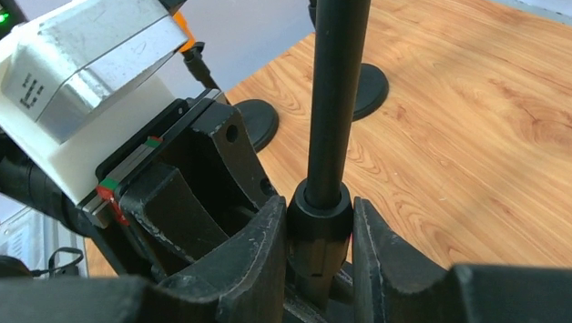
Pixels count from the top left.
Operator: From where the camera is, is the spot at pixel (x=159, y=241) the more distant one compared to the spot at pixel (x=333, y=23)?
Robot: Yes.
Operator: Can you tell how far the spot at pixel (x=45, y=46) is from the camera? In centimetres, please. Round it.
Robot: ~10 centimetres.
Operator: Where along the depth axis is the spot at pixel (x=438, y=195), counting from the camera? In centimetres, please. Round it.
Robot: ~41 centimetres.
Operator: camera distance: the spot at pixel (x=82, y=23) less than the spot at pixel (x=388, y=129)?
Robot: Yes.
Operator: what depth is the spot at pixel (x=386, y=83) at
In centimetres, please. Round it.
Robot: ~53 centimetres.
Operator: Measure how far the spot at pixel (x=438, y=195) and the spot at pixel (x=388, y=129) are from each other. In centimetres, please. Round it.
Robot: ~12 centimetres.
Operator: Judging from the image, how far is the spot at pixel (x=333, y=23) from the spot at pixel (x=159, y=241)? In centimetres, please. Round it.
Robot: ~10 centimetres.
